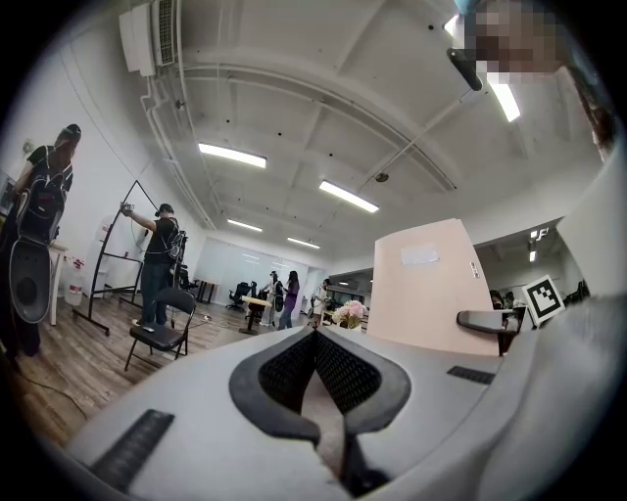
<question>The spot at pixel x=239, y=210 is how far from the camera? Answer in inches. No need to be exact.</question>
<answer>210 inches</answer>
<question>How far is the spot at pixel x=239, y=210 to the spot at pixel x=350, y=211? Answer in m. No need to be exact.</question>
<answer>4.18 metres</answer>
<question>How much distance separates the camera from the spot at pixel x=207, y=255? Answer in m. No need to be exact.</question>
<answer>4.89 metres</answer>
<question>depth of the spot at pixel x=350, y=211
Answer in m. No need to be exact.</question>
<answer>4.37 metres</answer>
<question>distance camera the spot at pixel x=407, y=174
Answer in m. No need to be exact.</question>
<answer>2.59 metres</answer>
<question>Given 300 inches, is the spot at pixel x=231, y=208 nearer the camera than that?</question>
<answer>yes</answer>
